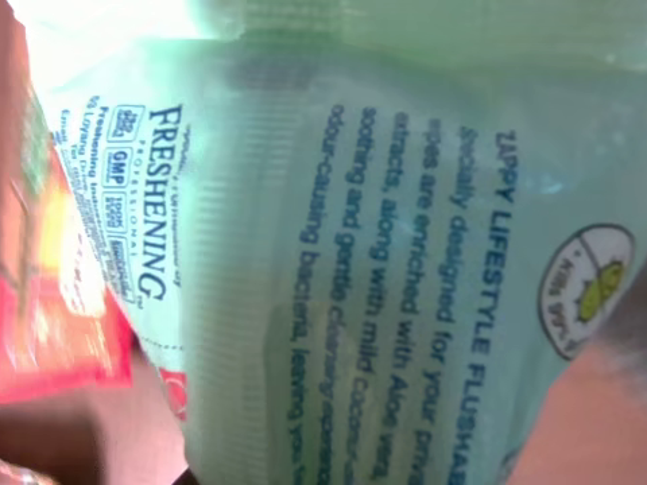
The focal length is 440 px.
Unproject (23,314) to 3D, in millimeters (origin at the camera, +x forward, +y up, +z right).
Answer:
(273, -45, -185)

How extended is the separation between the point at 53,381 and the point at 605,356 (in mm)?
363

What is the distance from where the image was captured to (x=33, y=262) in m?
0.274

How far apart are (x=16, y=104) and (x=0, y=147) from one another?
3.2 cm

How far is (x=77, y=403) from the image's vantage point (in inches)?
11.78

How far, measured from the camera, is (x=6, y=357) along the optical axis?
27.9cm

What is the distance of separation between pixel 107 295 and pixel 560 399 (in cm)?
30.9

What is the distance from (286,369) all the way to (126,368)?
10.32 inches

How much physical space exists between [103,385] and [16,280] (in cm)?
8.8

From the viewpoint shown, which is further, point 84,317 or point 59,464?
point 59,464

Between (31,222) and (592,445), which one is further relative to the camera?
(592,445)

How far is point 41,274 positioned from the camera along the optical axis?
272 mm

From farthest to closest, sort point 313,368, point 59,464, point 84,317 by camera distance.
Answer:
point 59,464, point 84,317, point 313,368

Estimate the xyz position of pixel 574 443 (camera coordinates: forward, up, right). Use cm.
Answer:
(29.8, -14.1, 17.6)

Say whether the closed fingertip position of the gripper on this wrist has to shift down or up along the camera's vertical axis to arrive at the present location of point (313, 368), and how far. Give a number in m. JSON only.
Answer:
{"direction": "up", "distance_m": 0.018}

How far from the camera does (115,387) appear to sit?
0.300 m

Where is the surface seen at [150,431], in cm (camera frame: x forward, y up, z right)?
(29.8, -12.8, -11.7)

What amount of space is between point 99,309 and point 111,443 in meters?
0.100

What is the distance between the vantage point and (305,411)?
0.181ft

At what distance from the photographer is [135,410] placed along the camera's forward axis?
299mm

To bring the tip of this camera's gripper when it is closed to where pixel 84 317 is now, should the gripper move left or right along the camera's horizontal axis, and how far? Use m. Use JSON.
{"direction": "left", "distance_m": 0.147}

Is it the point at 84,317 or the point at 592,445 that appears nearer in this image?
the point at 84,317

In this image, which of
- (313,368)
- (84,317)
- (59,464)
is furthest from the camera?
(59,464)

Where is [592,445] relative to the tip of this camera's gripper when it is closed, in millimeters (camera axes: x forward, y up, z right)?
(203, -108, 187)

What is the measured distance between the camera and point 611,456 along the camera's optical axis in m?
0.298

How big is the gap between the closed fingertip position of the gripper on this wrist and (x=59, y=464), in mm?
294

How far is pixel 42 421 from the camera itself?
298 millimetres
